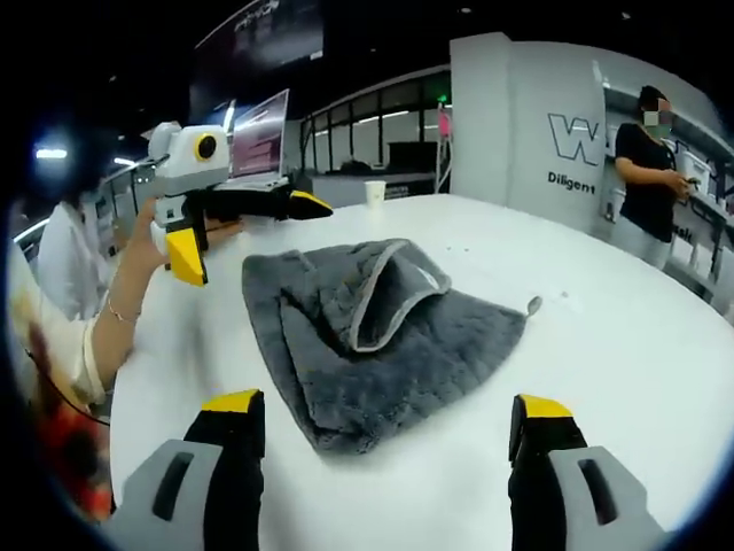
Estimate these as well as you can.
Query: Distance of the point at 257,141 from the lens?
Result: about 53.3 cm
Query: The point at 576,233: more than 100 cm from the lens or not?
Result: no
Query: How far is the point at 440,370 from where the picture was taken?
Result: about 16.4 cm
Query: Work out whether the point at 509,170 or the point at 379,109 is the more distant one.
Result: the point at 379,109
